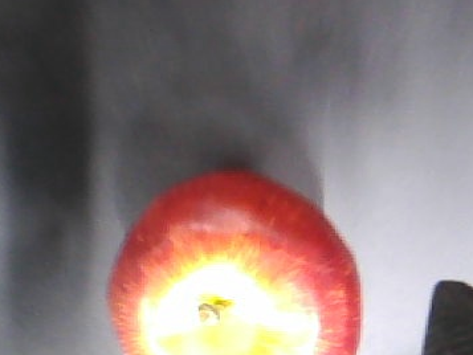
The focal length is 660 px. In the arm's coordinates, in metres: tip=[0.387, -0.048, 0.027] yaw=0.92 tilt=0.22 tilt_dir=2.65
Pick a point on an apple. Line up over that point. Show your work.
Apple: at (232, 297)
Spot straight below the gripper: (213, 258)
Offset right in the image ≈ 0.005 m
Offset up in the image ≈ -0.010 m
Image right, in the arm's axes = (cos(yaw), sin(yaw)) = (cos(0.92), sin(0.92)) = (0.606, 0.796)
Image up, in the arm's axes = (-sin(yaw), cos(yaw)) = (-0.796, 0.606)
Move = offset right × image right + offset up × image up = 0.005 × (0.606, 0.796) + (-0.010) × (-0.796, 0.606) = (0.011, -0.002) m
New position = tip + move = (0.387, -0.048) + (0.011, -0.002) = (0.398, -0.050) m
Length of the move = √(0.011² + (-0.002)²) = 0.011 m
Lined up before the move (within 0.02 m)? 0.011 < 0.02, so yes
